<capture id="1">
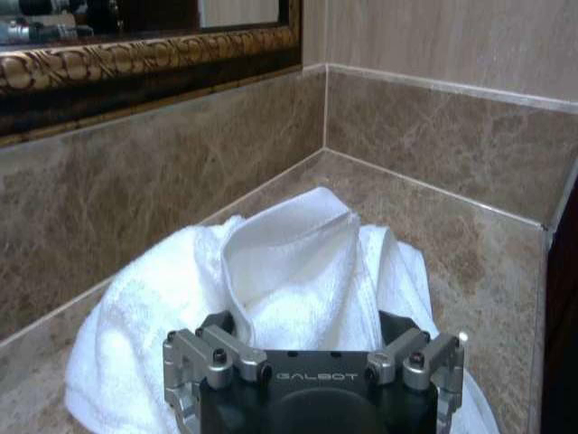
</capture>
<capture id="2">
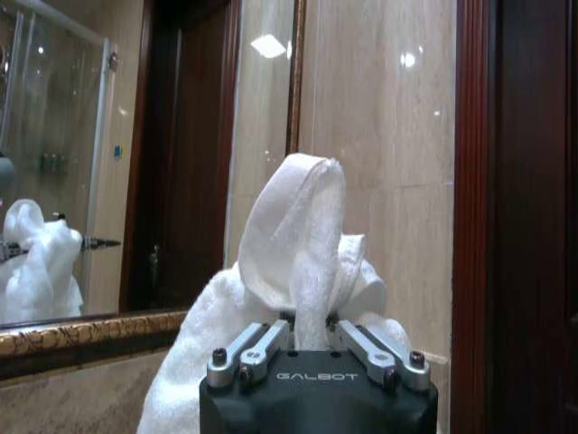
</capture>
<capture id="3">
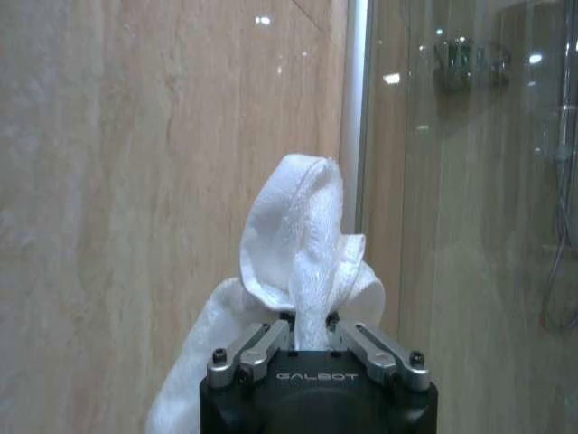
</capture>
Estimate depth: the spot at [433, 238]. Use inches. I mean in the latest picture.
20.4 in
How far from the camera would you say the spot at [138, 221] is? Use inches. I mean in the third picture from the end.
12.9 in
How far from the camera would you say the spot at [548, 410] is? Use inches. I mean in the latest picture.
16.0 in
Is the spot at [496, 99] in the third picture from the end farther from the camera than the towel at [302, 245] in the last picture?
yes
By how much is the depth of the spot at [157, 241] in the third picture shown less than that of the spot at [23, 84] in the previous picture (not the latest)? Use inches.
51.4 in
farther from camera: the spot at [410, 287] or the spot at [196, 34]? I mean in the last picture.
the spot at [410, 287]
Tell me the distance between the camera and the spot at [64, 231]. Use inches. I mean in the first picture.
10.8 in
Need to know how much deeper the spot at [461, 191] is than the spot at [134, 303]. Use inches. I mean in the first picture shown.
9.6 in
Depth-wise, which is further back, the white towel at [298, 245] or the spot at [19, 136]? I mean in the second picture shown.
the spot at [19, 136]
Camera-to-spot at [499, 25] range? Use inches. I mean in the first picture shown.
15.1 in
